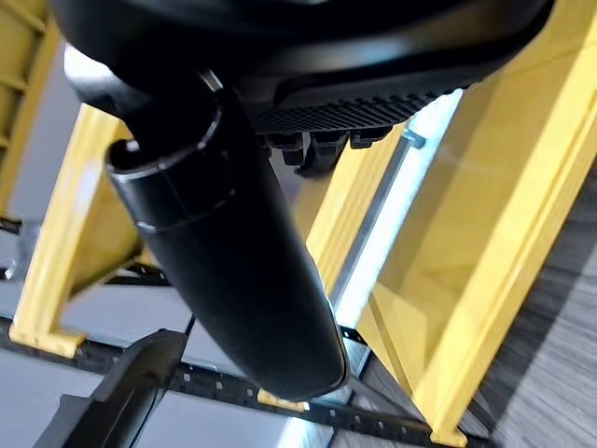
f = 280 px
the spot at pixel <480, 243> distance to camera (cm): 64.1
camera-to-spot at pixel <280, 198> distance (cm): 6.2
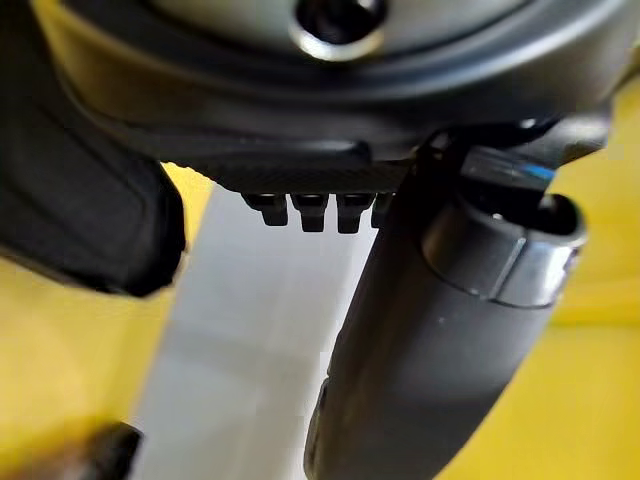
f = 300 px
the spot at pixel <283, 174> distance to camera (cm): 6.9
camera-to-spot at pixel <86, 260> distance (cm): 21.8
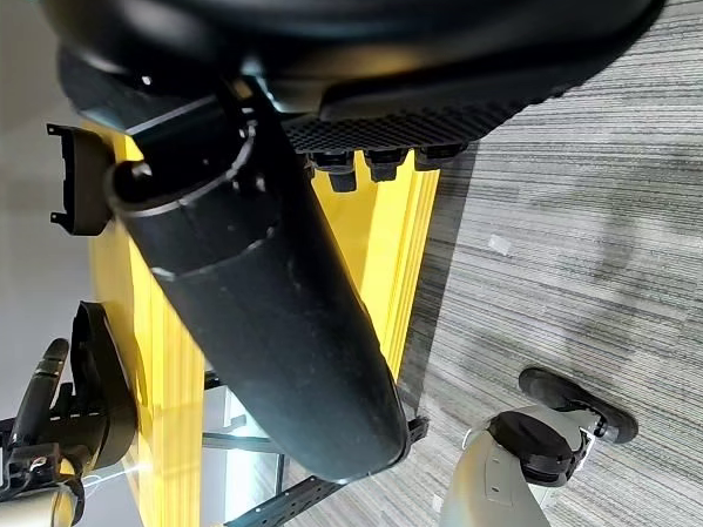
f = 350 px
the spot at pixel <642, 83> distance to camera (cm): 53.5
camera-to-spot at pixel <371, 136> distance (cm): 7.8
